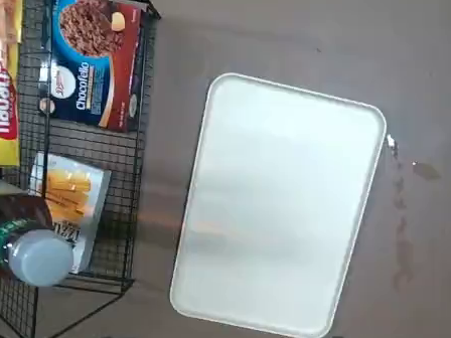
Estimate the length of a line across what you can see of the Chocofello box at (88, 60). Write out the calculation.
True span ≈ 10.8 cm
Edge pixels: (53, 55), (136, 68)
Span in pixels = √((136 - 53)² + (68 - 55)²) = 84 px
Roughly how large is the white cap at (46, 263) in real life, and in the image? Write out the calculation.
True span ≈ 4.2 cm
Edge pixels: (20, 237), (62, 279)
Span in pixels = √((62 - 20)² + (279 - 237)²) = 59 px
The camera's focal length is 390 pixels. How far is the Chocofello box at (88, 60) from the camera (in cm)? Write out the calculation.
Distance from the camera = focal length · true span / span in pixels = 390 · 10.8 / 84 = 50.1 cm
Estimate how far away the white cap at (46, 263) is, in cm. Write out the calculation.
Distance from the camera = focal length · true span / span in pixels = 390 · 4.2 / 59 = 27.8 cm
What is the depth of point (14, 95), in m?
0.374
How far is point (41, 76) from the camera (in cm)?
50.7
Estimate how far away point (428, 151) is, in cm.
59.0
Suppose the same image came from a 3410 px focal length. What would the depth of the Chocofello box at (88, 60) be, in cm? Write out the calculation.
Distance from the camera = focal length · true span / span in pixels = 3410 · 10.8 / 84 = 438.4 cm
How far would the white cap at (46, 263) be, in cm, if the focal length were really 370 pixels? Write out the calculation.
Distance from the camera = focal length · true span / span in pixels = 370 · 4.2 / 59 = 26.3 cm
